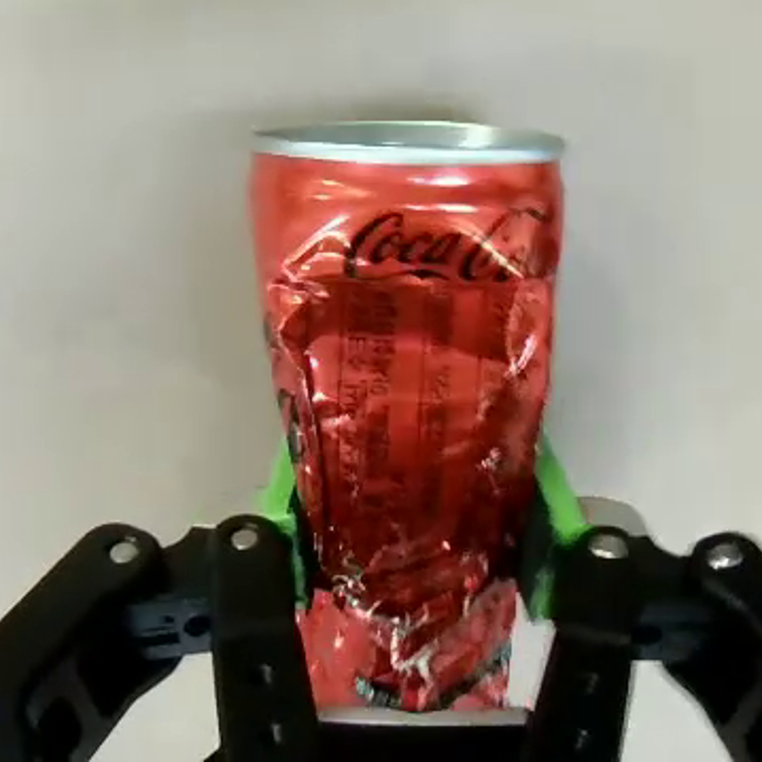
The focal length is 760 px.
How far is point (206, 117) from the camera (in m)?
0.139
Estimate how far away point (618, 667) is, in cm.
8.5
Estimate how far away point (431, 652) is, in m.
0.126
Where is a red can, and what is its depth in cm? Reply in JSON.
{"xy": [406, 236], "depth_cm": 10.8}
